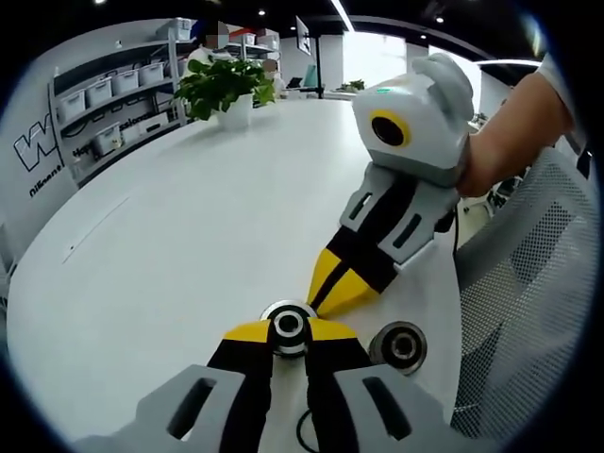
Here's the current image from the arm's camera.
(1) What is the distance between the camera and point [159, 127] (centimetres)?
Solution: approx. 160.8 cm
(2) How much depth separates point [389, 245] from point [327, 293] (centimetres)?
Solution: approx. 2.4 cm
(3) Say the depth of point [441, 250]. In centimetres, please.
Solution: approx. 18.9 cm
(4) Does point [281, 132] fall at a range of less than 36 cm from the camera? (Y/N)
Solution: N
(5) Would you say point [177, 78] or point [449, 184] is farther from the camera?
Solution: point [177, 78]
(6) How long would a straight line from point [449, 184] to point [177, 78] be (centimetres)?
Solution: approx. 260.0 cm
(7) What's the length of the vector from point [281, 132] to point [389, 245] (centimetres)?
Solution: approx. 53.2 cm
